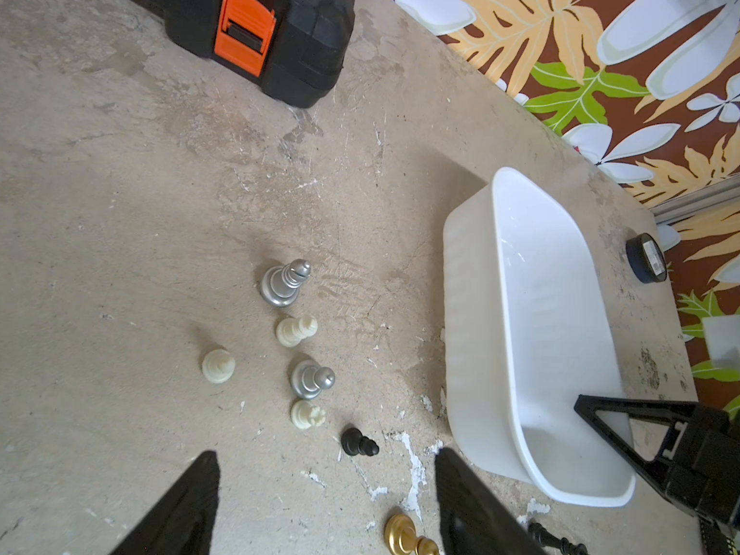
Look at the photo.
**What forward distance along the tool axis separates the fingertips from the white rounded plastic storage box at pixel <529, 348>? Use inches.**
Still 8.3 in.

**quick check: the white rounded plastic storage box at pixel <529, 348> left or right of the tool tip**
Easy: right.

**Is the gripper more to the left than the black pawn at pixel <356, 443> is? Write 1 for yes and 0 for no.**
1

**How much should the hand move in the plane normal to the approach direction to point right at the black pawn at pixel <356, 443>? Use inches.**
Aligning the claw with the black pawn at pixel <356, 443> in the gripper's frame takes 0.7 in right and 4.3 in down.

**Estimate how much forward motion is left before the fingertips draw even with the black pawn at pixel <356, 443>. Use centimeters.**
Around 9.5 cm to go.

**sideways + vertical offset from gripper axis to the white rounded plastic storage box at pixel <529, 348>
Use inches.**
Move the gripper 8.1 in right and 4.7 in down.

